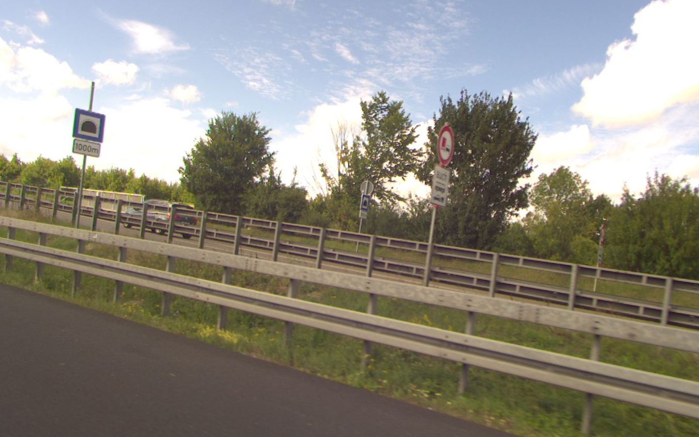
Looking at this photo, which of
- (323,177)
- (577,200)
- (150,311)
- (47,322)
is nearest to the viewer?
(47,322)

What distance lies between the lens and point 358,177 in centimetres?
3255

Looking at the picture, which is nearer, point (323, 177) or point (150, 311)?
point (150, 311)

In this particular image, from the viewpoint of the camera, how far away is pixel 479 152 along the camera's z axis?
25.4m

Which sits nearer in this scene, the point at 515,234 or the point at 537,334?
the point at 537,334

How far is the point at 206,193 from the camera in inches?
1513

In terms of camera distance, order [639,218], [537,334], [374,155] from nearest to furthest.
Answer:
[537,334], [639,218], [374,155]

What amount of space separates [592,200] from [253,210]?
35.1 meters

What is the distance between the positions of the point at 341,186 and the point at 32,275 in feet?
73.3

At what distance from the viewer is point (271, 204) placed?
111ft

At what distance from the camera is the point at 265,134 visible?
39.5 metres

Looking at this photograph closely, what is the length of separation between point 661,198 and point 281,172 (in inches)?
895

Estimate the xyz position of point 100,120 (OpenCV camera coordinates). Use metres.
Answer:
(-7.57, -2.86, 15.93)

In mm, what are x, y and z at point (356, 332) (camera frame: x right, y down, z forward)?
(83, 1344, 6194)

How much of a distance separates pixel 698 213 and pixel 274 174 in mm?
24731

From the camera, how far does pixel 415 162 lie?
101ft

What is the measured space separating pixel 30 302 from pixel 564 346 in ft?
27.9

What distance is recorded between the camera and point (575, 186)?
180 feet

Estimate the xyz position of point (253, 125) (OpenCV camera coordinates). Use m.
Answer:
(-7.22, -6.69, 39.07)

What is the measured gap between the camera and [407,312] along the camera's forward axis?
9.19m

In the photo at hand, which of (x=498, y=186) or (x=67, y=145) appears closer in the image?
(x=67, y=145)

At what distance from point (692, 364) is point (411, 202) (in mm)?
21155

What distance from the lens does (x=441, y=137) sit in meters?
9.60
